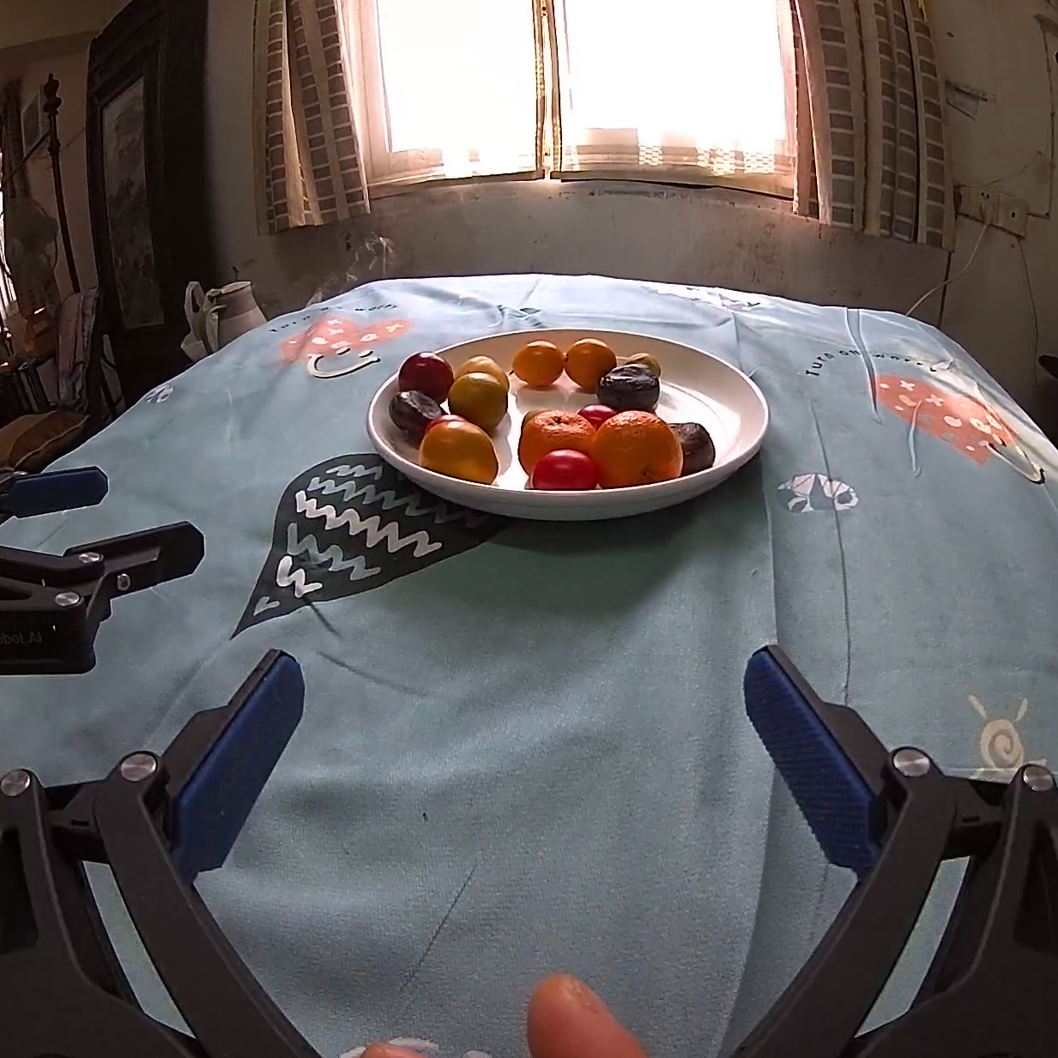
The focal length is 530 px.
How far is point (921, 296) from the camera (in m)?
0.844
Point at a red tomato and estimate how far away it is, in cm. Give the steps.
Location: (560, 471)
Edges: (533, 470), (596, 470)
Size in pixels = 596 - 533 = 63 px
Actual size ~ 3.0 cm
Distance = focal length * actual size / size in pixels = 530 * 3.0 / 63 = 25.2 cm
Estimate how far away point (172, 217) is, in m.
1.129
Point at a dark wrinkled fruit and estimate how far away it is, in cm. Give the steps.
Location: (627, 389)
Edges: (597, 387), (659, 387)
Size in pixels = 659 - 597 = 62 px
Actual size ~ 4.2 cm
Distance = focal length * actual size / size in pixels = 530 * 4.2 / 62 = 35.9 cm
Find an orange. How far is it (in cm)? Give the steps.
Location: (637, 448)
Edges: (591, 453), (679, 442)
Size in pixels = sqrt((679 - 591)**2 + (453 - 442)**2) = 89 px
Actual size ~ 4.2 cm
Distance = focal length * actual size / size in pixels = 530 * 4.2 / 89 = 25.0 cm
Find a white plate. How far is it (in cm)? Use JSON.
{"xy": [704, 389], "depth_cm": 35.8}
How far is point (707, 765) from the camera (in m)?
0.144
